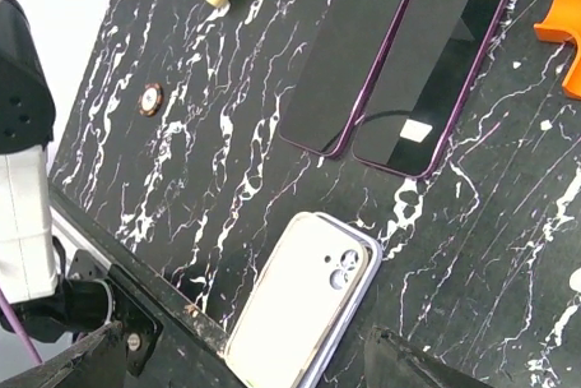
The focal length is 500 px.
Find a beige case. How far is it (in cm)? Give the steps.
Position in the image: (308, 277)
Endpoints: (247, 386), (337, 229)
Span in the image = sqrt((337 - 247)^2 + (386 - 229)^2) = 181 px
True span: about 15.1 cm
Distance from the camera = focal length * true span / span in the image = 500 * 15.1 / 181 = 41.7 cm
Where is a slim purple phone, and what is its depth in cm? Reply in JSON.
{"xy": [359, 22], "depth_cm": 41.3}
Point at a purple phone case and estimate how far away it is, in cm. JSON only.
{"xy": [363, 97], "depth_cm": 40.2}
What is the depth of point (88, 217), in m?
0.660
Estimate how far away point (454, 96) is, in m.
0.352
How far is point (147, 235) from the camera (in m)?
0.572
